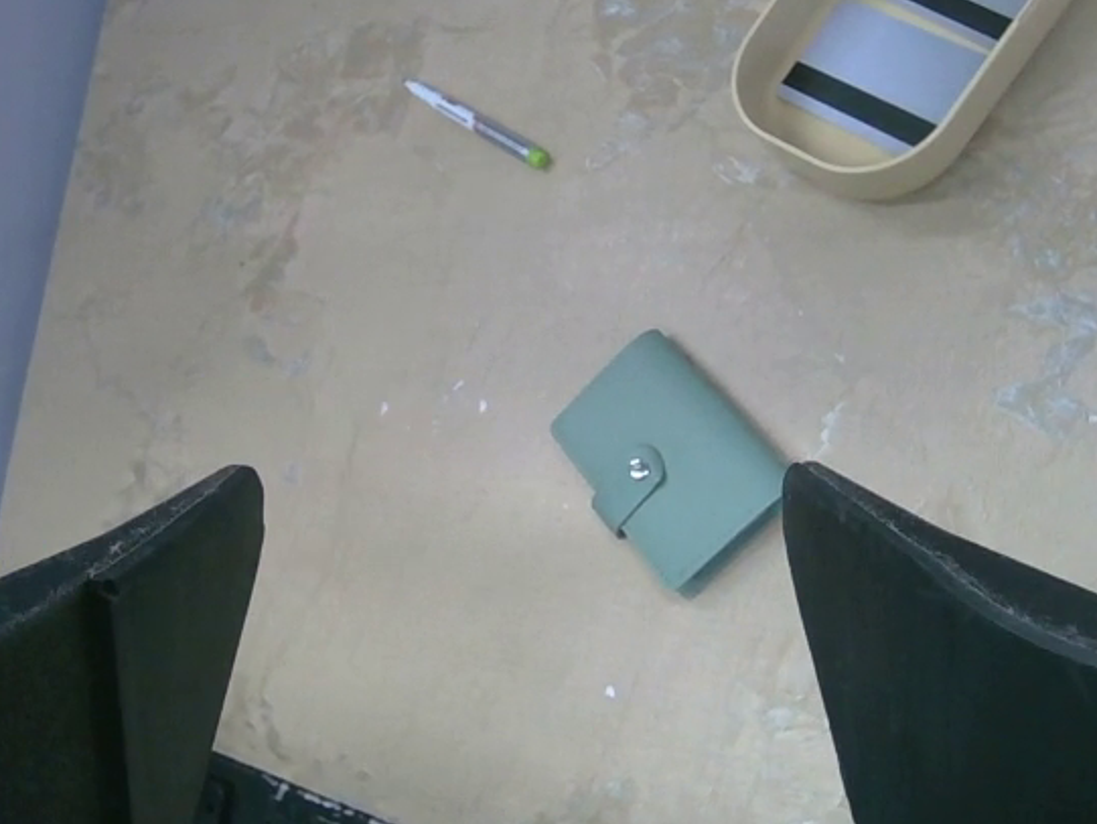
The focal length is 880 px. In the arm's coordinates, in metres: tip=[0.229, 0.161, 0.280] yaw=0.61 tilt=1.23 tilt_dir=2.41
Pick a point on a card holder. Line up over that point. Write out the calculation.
Card holder: pixel (676, 463)
Where the gripper would land: (865, 570)
Gap right in the image ≈ -0.075 m
Gap up in the image ≈ 0.049 m
Image right, in the arm's axes = (cos(yaw), sin(yaw)) = (cos(0.61), sin(0.61)) = (0.820, 0.573)
Image up, in the arm's axes = (-sin(yaw), cos(yaw)) = (-0.573, 0.820)
Move = gap right · image right + gap up · image up = -0.075 · (0.820, 0.573) + 0.049 · (-0.573, 0.820) = (-0.090, -0.003) m
Target = tip + move = (0.229, 0.161) + (-0.090, -0.003) = (0.139, 0.158) m
Length of the move = √((-0.090)² + (-0.003)²) = 0.090 m
Already lined up (within 0.02 m)? 0.090 ≥ 0.02, so no
